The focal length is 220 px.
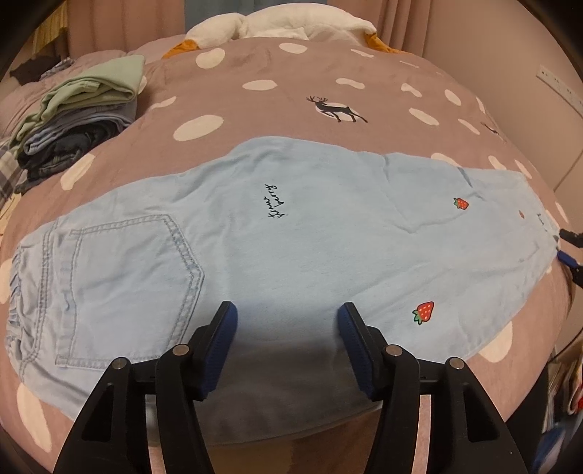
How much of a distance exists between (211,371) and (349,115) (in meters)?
0.335

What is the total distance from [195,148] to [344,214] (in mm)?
174

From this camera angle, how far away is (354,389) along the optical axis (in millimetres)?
94

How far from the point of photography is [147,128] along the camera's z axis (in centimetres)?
24.3

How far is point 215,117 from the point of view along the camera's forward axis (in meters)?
0.253

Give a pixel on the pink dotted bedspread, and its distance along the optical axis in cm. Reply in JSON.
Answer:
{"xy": [276, 109], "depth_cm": 27.2}

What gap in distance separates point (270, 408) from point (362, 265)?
98mm

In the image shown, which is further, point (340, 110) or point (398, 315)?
point (340, 110)

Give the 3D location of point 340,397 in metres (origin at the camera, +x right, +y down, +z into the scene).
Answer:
(0.024, 0.074, 0.092)

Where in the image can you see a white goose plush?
(287, 20)

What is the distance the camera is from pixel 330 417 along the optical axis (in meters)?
0.086

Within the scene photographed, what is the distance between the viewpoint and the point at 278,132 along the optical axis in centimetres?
23.0

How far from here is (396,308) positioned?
12.0 cm

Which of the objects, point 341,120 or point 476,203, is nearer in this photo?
point 476,203

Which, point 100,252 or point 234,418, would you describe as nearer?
point 234,418

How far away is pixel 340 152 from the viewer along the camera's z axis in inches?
7.37

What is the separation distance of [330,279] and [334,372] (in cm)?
5.3

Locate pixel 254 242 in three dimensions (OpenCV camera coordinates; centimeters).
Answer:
(-2.2, -0.4, 13.6)

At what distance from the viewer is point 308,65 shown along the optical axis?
37.9 centimetres
